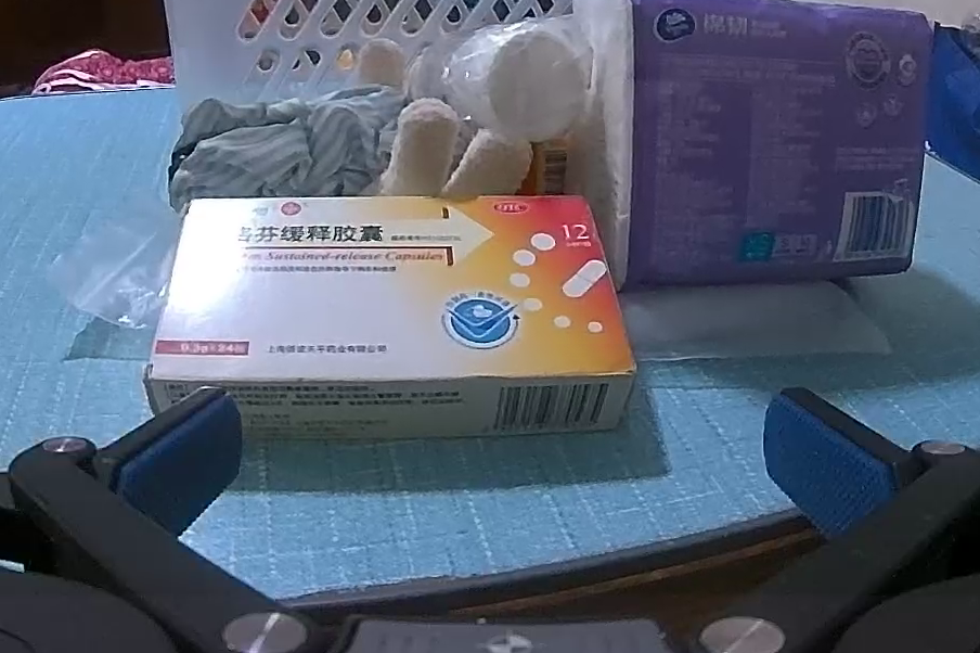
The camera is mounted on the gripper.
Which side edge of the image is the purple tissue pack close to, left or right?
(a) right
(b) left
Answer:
a
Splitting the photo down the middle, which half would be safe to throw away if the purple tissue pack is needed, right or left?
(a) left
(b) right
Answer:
a
